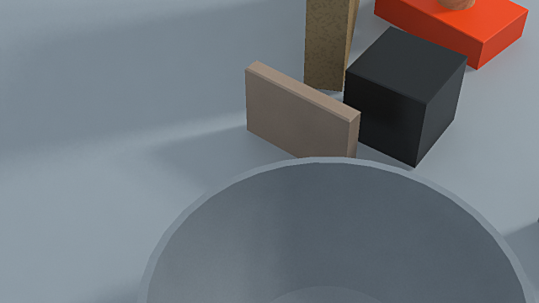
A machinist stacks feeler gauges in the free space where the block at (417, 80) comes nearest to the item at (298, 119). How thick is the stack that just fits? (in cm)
1.7
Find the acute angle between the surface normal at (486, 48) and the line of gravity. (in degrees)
89
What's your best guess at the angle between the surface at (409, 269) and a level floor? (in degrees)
48
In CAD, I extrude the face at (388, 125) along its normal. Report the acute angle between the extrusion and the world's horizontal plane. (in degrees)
0
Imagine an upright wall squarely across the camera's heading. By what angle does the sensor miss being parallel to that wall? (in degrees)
45
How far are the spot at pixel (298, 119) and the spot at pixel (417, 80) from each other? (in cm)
5.3
